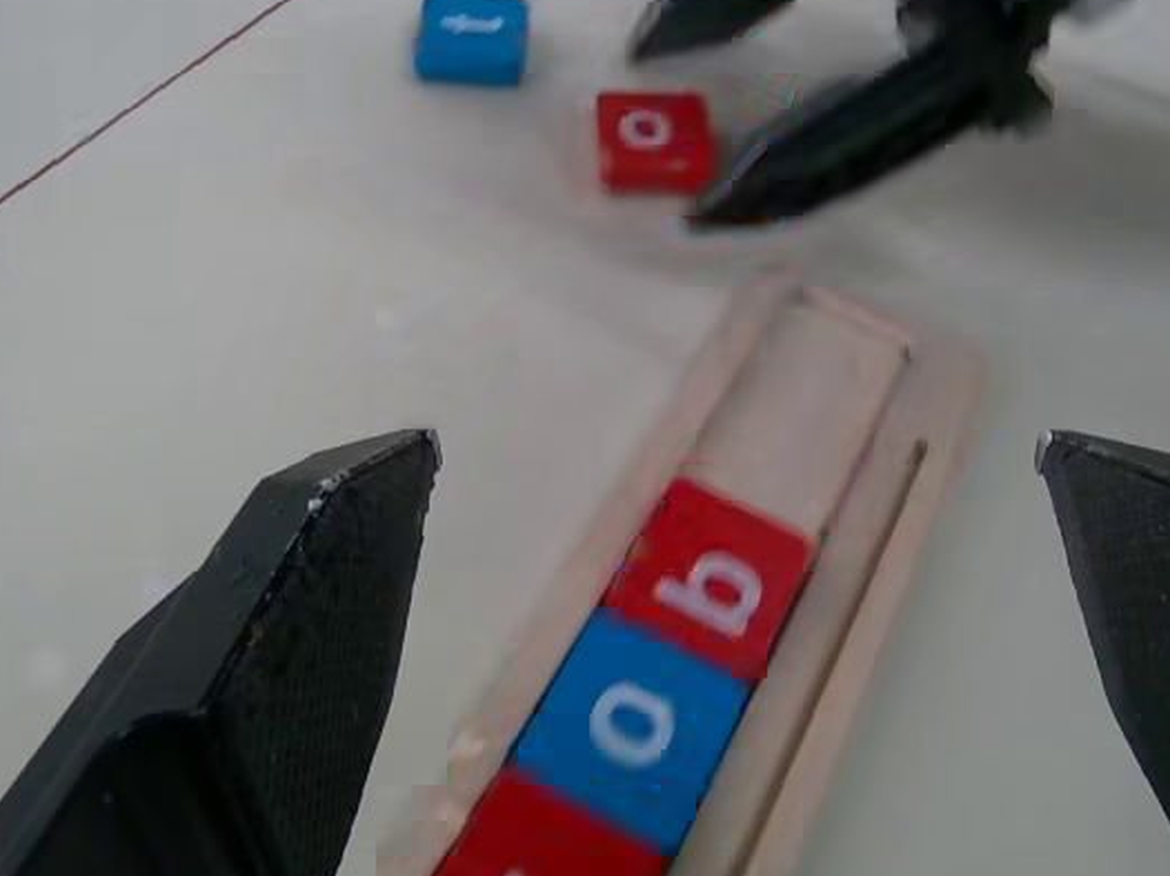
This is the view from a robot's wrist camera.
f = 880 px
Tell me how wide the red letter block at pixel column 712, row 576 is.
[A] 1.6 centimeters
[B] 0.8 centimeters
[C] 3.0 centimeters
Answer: C
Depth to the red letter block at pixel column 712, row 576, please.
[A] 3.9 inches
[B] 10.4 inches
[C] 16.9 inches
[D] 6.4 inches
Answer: D
